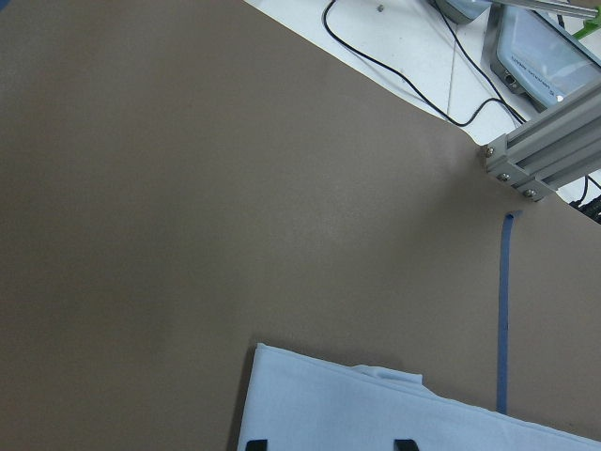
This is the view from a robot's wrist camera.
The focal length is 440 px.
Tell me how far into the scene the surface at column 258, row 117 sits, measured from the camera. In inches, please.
12.0 in
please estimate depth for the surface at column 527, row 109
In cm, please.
68.2 cm
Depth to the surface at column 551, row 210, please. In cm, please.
42.2 cm
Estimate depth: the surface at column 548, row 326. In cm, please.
36.2 cm
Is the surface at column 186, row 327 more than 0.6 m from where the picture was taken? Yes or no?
no
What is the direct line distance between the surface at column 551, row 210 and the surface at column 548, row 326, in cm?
12.1 cm
